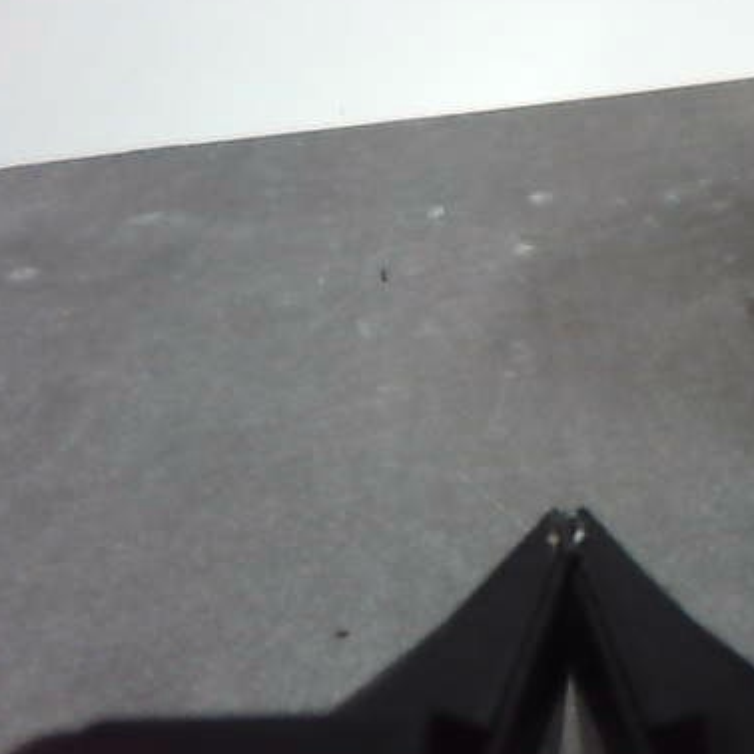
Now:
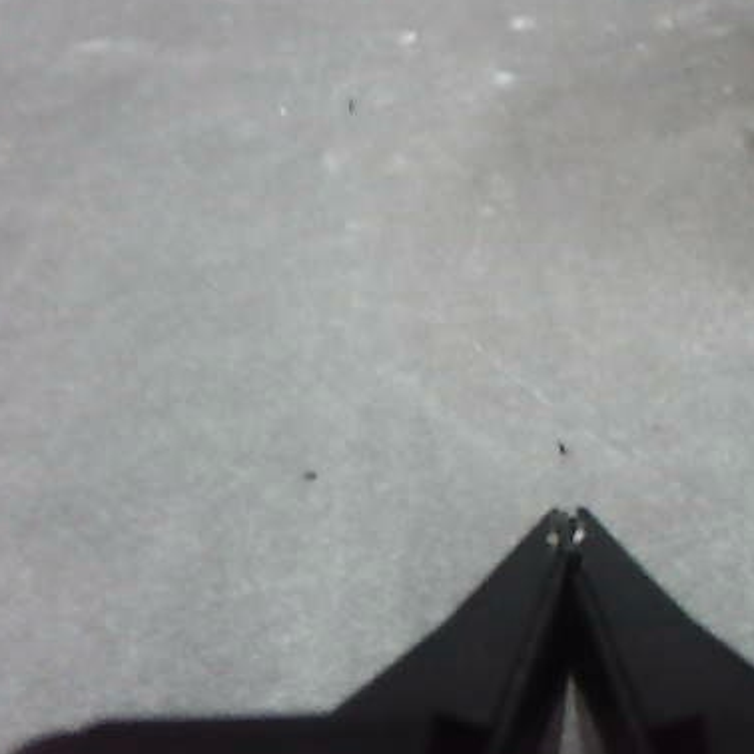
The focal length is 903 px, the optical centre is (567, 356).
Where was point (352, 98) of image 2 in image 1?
[384, 268]
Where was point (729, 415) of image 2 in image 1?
[736, 574]
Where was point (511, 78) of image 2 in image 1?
[530, 249]
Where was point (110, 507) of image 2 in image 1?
[154, 664]
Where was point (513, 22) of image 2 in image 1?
[532, 197]
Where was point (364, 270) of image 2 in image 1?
[394, 431]
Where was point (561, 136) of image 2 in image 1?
[576, 303]
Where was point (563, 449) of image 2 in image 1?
hidden
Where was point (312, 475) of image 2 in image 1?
[343, 634]
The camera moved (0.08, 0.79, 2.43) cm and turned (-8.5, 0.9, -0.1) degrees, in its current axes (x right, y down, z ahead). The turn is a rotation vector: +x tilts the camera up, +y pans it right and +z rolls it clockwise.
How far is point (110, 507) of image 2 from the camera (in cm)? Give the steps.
Match in image 1: (154, 664)
Lens distortion: small
Corrected for the turn = (154, 664) rotated by (8.5, -0.9, 0.1) degrees = (152, 522)
Parallax in x = 152 - 110 = 42 px
Pixels from centre = 152 - 567 = -415 px
Depth = (focal length · move right - pixels from centre · move ahead) / parallax = (903 · 0.08 - (-415) · 2.43) / 42 = (72.24 - (-1008.45)) / 42 = 1080.69 / 42 = 25.7 cm
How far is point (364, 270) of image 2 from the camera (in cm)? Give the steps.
Match in image 1: (394, 431)
Lens distortion: small
Corrected for the turn = (394, 431) rotated by (8.5, -0.9, 0.1) degrees = (379, 296)
Parallax in y = 296 - 270 = 26 px
Pixels from centre = 296 - 356 = -60 px
Depth = (focal length · move down - pixels from centre · move ahead) / parallax = (903 · 0.79 - (-60) · 2.43) / 26 = (713.37 - (-145.8)) / 26 = 859.17 / 26 = 33.0 cm
